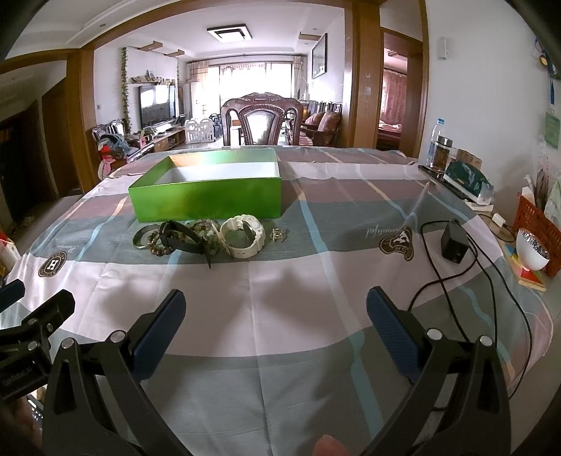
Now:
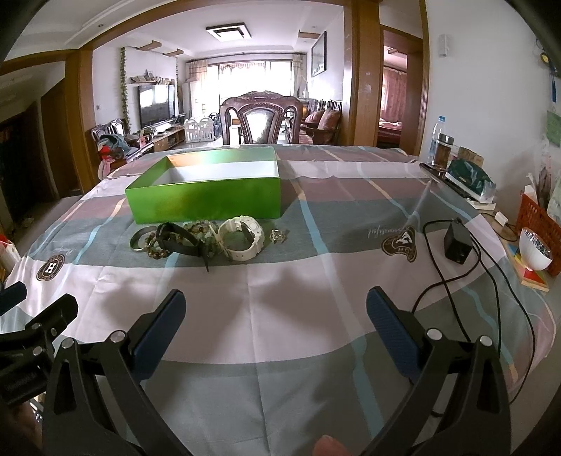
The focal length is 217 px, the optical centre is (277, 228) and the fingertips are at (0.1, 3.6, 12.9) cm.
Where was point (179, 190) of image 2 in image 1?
[181, 190]
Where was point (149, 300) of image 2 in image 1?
[151, 298]
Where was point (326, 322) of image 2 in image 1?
[324, 319]
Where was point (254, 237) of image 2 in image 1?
[255, 235]
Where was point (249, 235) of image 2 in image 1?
[250, 233]
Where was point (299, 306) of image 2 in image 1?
[299, 302]
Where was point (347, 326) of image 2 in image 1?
[345, 322]
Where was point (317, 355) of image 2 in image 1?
[316, 349]
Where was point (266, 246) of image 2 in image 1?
[267, 244]
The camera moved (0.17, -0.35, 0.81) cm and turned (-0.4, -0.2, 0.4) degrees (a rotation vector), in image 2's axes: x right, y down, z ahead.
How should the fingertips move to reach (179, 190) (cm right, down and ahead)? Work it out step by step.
Match in image 1: (181, 190)
Lens distortion: small
Corrected for the turn = (181, 190) rotated by (0.4, 0.2, -0.4) degrees = (182, 189)
Disparity in x = 182 - 179 = 3 px, too small to triangulate
Estimated depth ≈ 31.8 cm
Right of the camera ≈ -15.7 cm
Down from the camera ≈ -6.0 cm
Offset = (right, down, depth) - fingertips = (-15.7, -6.0, 31.8) - (0.1, 3.6, 12.9) = (-15.8, -9.6, 18.9) cm
Between the fingers? no
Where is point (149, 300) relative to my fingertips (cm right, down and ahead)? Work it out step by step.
Match in image 1: (151, 298)
Lens distortion: too large to triangulate
Estimated depth ≈ 21.6 cm
Right of the camera ≈ -15.4 cm
Down from the camera ≈ 8.7 cm
Offset = (right, down, depth) - fingertips = (-15.4, 8.7, 21.6) - (0.1, 3.6, 12.9) = (-15.5, 5.1, 8.7) cm
Between the fingers? no
